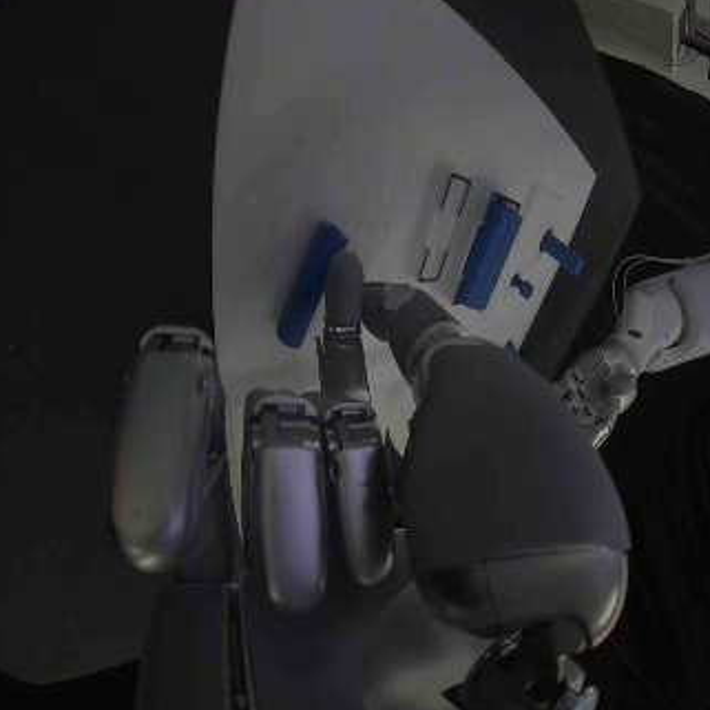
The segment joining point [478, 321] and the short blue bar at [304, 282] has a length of 189 millimeters.
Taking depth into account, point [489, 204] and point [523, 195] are 71 millimeters apart.
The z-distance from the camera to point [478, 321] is 265 millimeters.
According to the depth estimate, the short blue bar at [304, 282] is 139 millimeters from the camera.
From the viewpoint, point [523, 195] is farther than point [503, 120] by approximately 50 millimeters.
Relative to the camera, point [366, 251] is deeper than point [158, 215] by 60 millimeters.
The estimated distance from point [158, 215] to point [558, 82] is 269 millimeters.
